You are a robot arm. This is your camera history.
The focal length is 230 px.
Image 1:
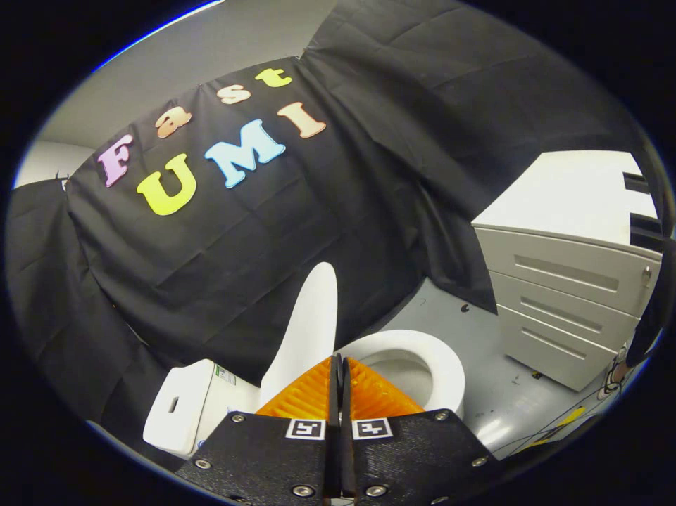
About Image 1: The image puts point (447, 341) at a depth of 75 cm.
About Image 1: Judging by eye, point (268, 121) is 99 cm from the camera.
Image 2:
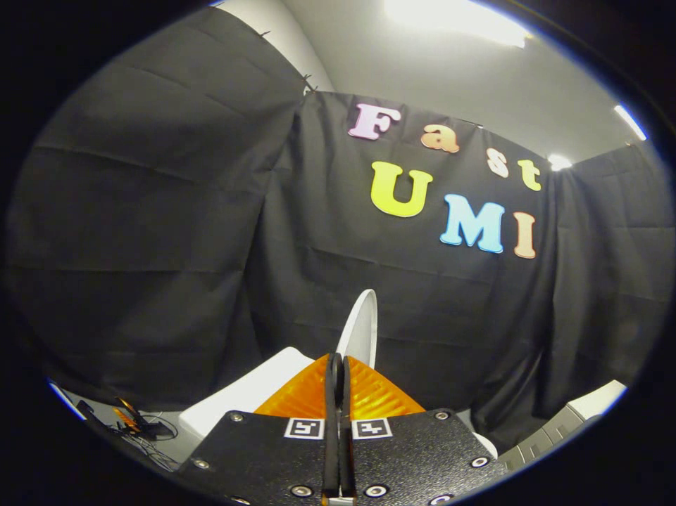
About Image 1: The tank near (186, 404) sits 28 cm from the camera.
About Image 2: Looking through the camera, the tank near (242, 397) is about 25 cm away.
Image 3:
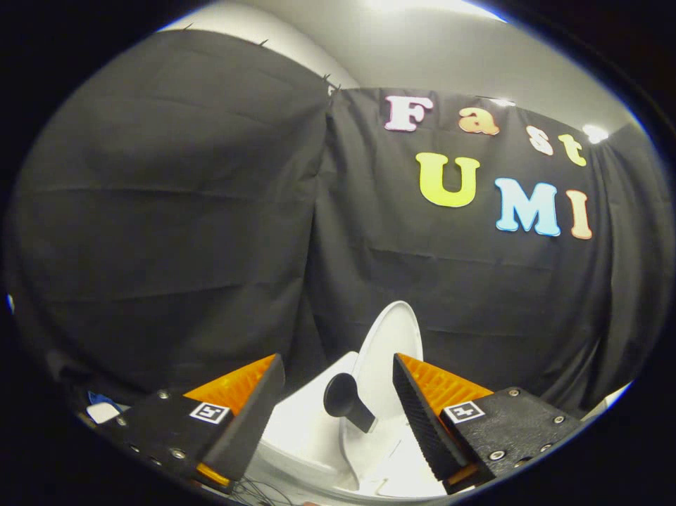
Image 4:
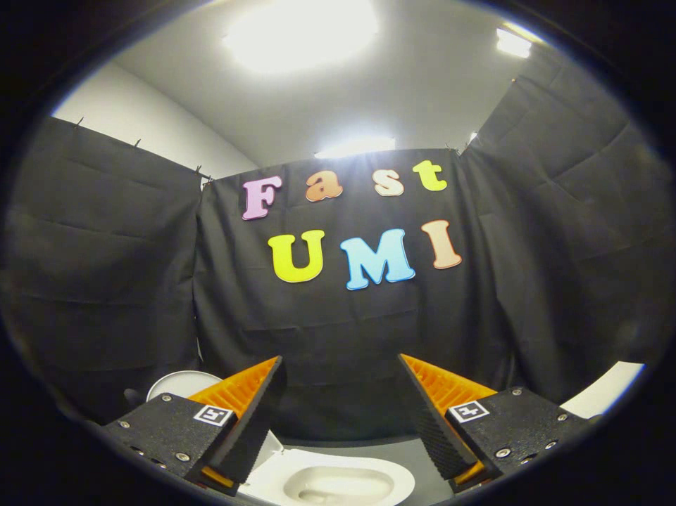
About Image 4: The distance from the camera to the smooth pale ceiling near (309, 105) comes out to 211 cm.
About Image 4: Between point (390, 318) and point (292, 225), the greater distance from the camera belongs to point (292, 225).
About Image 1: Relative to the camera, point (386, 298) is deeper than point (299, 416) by 109 cm.
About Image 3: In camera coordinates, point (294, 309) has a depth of 94 cm.
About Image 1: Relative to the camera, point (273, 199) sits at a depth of 102 cm.
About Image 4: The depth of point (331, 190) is 137 cm.
